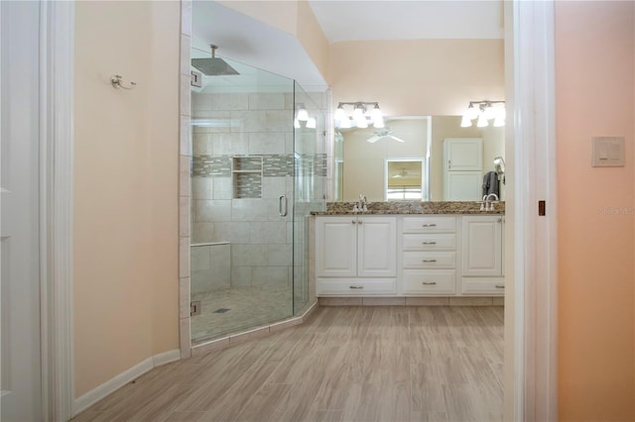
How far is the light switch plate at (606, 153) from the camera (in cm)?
116.7
